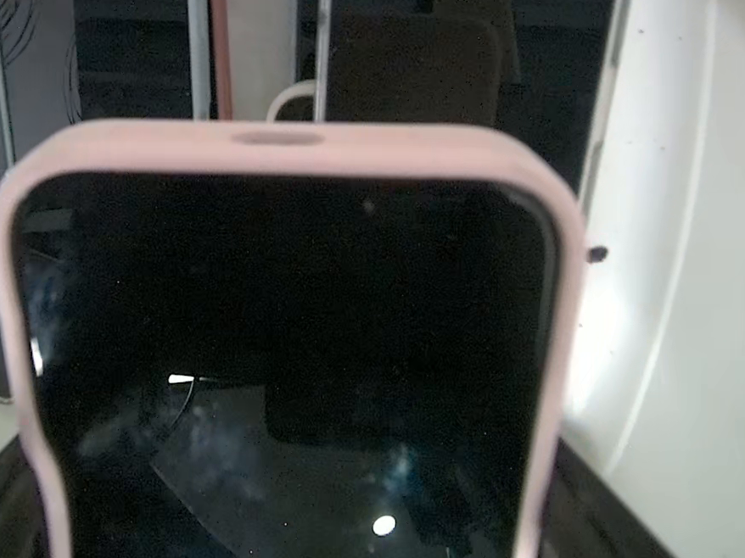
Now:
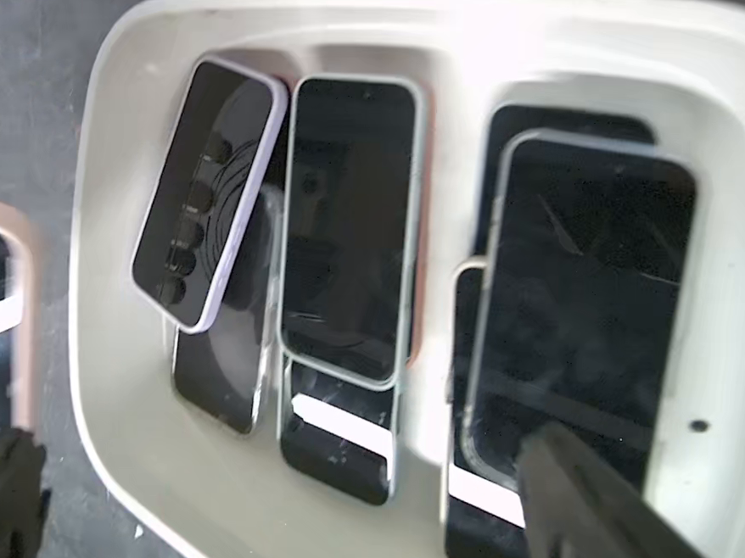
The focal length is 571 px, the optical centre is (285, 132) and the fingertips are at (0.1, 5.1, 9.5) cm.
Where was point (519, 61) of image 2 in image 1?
out of view
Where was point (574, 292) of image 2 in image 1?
[450, 112]
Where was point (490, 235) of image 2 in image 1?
[318, 40]
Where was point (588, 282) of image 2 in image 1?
[467, 93]
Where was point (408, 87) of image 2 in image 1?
out of view
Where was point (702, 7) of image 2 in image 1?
out of view
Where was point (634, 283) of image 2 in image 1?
[536, 74]
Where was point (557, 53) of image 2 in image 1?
out of view
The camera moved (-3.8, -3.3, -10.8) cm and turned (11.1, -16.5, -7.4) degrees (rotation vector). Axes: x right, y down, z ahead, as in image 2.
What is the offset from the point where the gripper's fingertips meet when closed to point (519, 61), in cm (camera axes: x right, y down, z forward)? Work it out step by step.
In image 1: out of view, so can't triangulate
Depth by eye ~ 28.1 cm
Right of the camera ~ 11.6 cm
Down from the camera ~ -3.3 cm
Offset = (right, down, depth) - fingertips = (11.6, -3.3, 28.1) - (0.1, 5.1, 9.5) = (11.5, -8.4, 18.6) cm
Is that point where the fingertips would close? no
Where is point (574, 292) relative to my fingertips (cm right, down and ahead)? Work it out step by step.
In image 1: (450, 112)
Lens distortion: small
Without the rotation = (450, 112) rotated by (-11.1, 16.5, 7.4) degrees = (649, 266)
Shift in x = 649 - 574 = 75 px
Pixels from centre = 649 - 285 = 364 px
Depth = (focal length * move right - pixels from centre * move ahead) / shift = (571 * (-3.8) - 364 * (-10.8)) / 75 = (-2169.8 - (-3931.2)) / 75 = 1761.4 / 75 = 23.5 cm
Right of the camera ~ 11.9 cm
Down from the camera ~ 6.2 cm
Offset = (right, down, depth) - fingertips = (11.9, 6.2, 23.5) - (0.1, 5.1, 9.5) = (11.8, 1.1, 14.0) cm
Is that point where the fingertips would close? no
